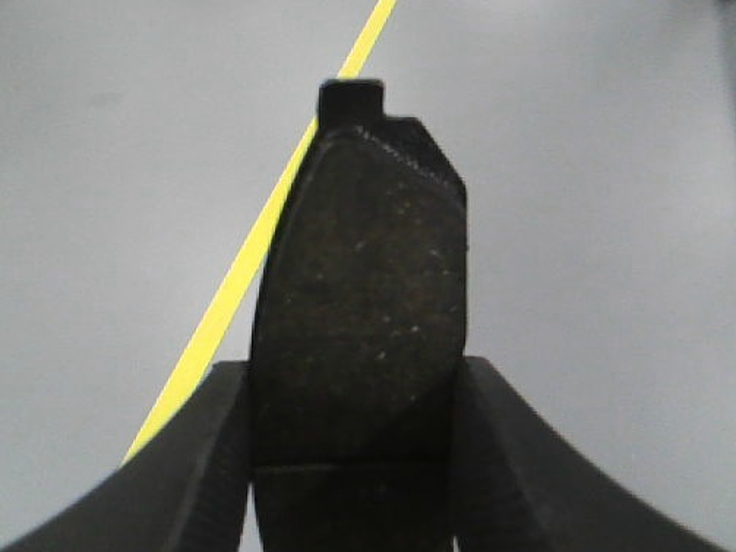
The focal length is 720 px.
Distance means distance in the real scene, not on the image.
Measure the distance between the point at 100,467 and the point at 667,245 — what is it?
1.210 m

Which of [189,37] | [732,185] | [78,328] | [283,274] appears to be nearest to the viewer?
[283,274]

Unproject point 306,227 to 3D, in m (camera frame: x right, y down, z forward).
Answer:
(-0.011, -0.009, 0.130)

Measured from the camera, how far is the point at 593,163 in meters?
1.769

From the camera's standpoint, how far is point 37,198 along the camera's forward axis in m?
1.672

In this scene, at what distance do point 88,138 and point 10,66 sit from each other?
48.6 cm

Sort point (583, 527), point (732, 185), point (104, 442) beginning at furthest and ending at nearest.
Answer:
point (732, 185) > point (104, 442) > point (583, 527)

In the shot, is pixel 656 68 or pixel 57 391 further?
pixel 656 68

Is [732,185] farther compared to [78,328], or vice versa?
[732,185]

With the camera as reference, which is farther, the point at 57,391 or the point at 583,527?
the point at 57,391

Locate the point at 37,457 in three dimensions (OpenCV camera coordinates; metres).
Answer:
(-0.554, 0.303, 1.225)

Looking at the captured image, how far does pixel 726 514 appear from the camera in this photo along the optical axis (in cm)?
117.3

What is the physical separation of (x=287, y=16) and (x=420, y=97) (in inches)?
24.42

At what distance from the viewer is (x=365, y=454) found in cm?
13.7

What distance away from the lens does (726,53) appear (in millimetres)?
2120

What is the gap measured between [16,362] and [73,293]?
0.179 meters

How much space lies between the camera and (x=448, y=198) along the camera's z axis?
13.2 centimetres

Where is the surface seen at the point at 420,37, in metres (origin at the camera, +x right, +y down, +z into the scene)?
(0.162, -0.735, 2.185)

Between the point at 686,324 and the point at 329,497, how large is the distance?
143.6cm

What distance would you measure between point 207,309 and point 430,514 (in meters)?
1.343

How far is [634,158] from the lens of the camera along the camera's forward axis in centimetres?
177.9

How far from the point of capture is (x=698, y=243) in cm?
158.1

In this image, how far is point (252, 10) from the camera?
2.308 metres
